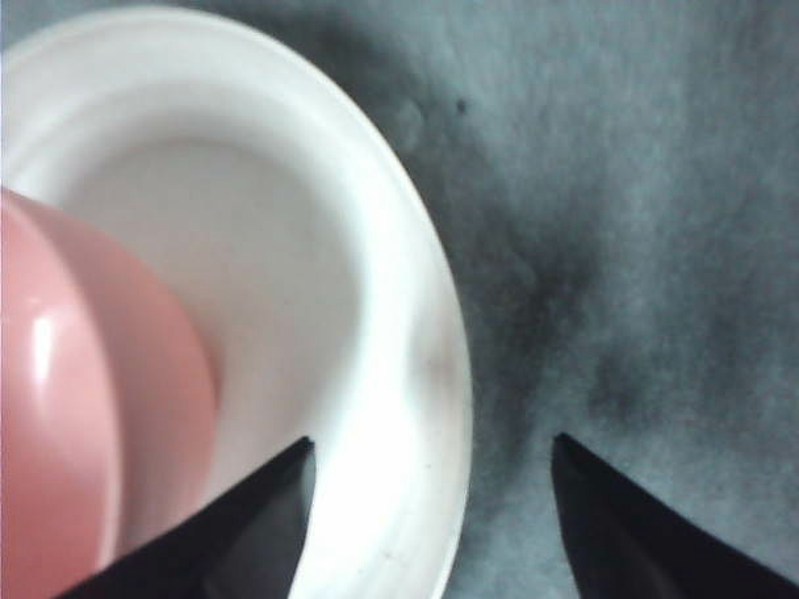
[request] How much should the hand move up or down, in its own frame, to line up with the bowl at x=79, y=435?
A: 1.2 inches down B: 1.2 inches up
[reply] A
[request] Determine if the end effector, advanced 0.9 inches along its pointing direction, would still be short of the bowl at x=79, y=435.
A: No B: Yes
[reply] B
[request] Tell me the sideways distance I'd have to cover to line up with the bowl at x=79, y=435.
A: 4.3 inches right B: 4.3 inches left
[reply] B
